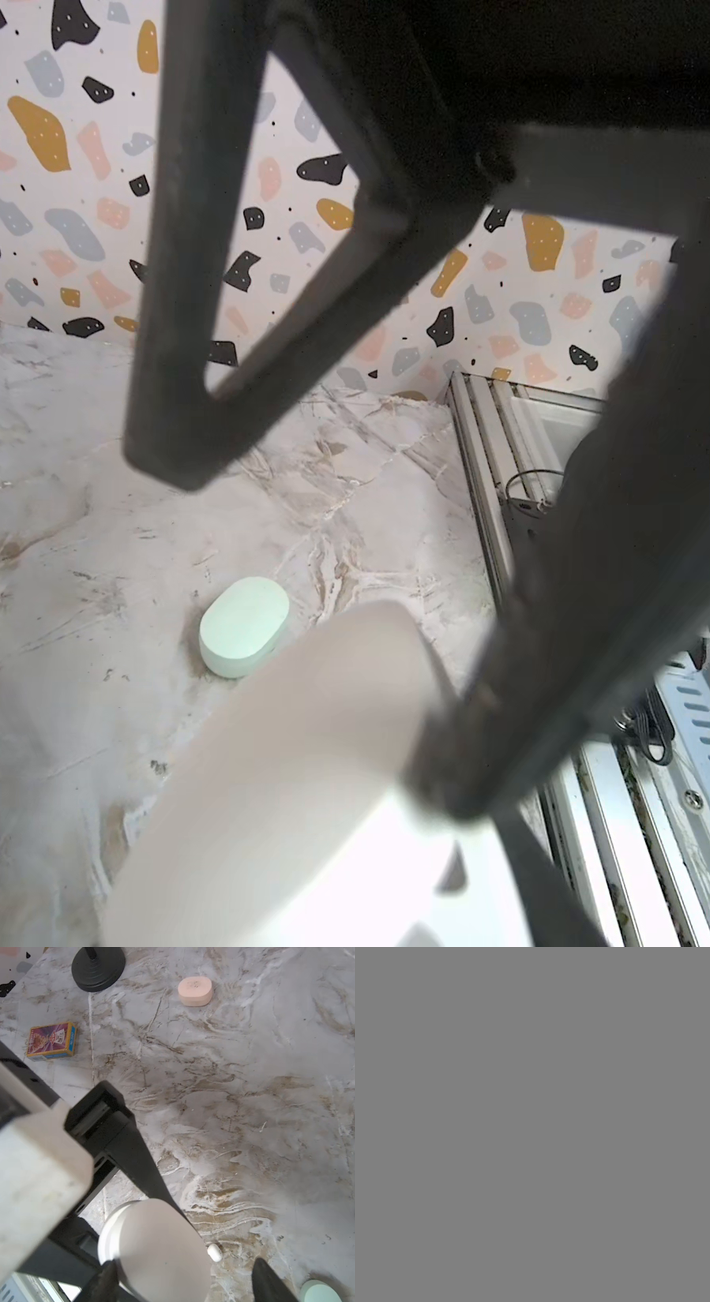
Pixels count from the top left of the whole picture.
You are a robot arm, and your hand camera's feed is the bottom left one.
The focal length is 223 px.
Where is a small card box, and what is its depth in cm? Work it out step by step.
Pixel: (52, 1041)
Edges: (27, 1044), (75, 1038)
Size in the image = √((75 − 27)² + (1044 − 1038)²) = 48 px
Actual size ≈ 9.6 cm
Distance = focal length × actual size / size in the image = 223 × 9.6 / 48 = 44.6 cm
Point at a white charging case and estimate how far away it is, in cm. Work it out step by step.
Pixel: (161, 1257)
Edges: (127, 1288), (192, 1226)
Size in the image = √((192 − 127)² + (1288 − 1226)²) = 90 px
Actual size ≈ 4.2 cm
Distance = focal length × actual size / size in the image = 223 × 4.2 / 90 = 10.4 cm
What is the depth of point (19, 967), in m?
0.548
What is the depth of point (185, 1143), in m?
0.348
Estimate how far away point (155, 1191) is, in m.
0.128
